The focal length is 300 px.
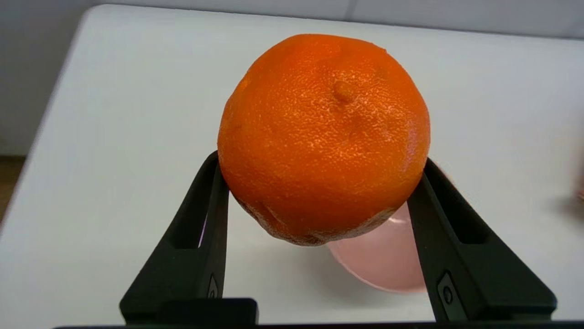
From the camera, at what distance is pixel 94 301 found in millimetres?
286

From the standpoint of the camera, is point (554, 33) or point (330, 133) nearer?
point (330, 133)

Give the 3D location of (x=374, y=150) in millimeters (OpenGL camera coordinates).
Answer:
(21, 5, -79)

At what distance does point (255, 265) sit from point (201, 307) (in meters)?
0.267

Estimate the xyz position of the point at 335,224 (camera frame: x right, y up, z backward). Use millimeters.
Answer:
(11, -16, -84)

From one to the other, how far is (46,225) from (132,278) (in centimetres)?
11.2

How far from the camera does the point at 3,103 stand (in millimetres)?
626

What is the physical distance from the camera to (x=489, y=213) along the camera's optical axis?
0.377m

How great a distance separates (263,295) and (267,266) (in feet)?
0.097

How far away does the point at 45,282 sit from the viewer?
11.36 inches

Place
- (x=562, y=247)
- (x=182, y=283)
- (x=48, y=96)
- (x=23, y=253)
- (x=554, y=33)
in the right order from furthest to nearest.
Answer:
(x=48, y=96) > (x=554, y=33) > (x=562, y=247) > (x=23, y=253) > (x=182, y=283)

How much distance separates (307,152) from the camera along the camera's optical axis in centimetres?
7.8

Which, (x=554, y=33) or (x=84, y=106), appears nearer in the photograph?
(x=84, y=106)

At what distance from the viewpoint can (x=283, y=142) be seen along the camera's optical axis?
7.9cm

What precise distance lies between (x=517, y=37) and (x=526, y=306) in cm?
64.9

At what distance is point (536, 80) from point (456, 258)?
57.9 cm

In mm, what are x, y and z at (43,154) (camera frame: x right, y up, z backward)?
(-297, 17, -342)

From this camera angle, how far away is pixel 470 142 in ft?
1.386

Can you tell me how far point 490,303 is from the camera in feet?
0.216

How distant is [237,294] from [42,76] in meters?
0.578

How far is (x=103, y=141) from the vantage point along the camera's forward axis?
1.172 ft

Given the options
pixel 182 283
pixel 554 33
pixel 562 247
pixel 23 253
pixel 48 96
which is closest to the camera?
pixel 182 283

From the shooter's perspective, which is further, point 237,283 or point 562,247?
point 562,247
